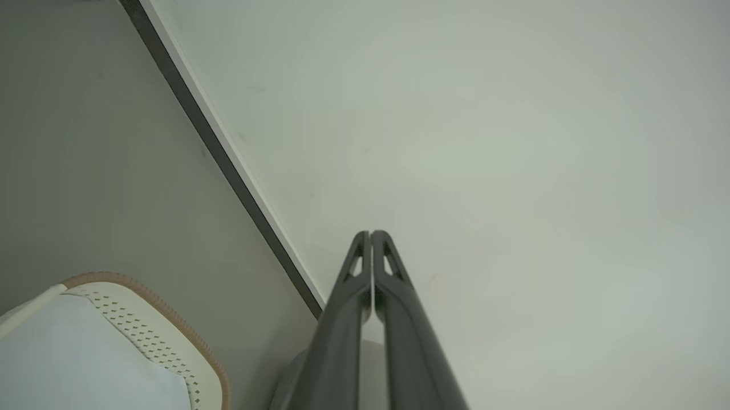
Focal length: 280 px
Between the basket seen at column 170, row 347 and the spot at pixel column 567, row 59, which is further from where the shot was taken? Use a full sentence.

In this photo, of the spot at pixel column 567, row 59 and the basket seen at column 170, row 347, the more distant one is the spot at pixel column 567, row 59.

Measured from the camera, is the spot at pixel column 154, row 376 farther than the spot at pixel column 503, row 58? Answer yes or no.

No.

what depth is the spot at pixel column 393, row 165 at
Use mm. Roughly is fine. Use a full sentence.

The scene depth at the spot at pixel column 393, row 165 is 660 mm.

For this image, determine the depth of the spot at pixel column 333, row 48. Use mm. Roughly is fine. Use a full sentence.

The estimated depth of the spot at pixel column 333, row 48 from the camera is 547 mm.

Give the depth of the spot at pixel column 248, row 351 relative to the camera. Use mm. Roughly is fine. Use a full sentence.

The scene depth at the spot at pixel column 248, row 351 is 671 mm.

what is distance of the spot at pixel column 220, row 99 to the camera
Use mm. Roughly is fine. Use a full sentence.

From the lens, the spot at pixel column 220, row 99 is about 624 mm away.

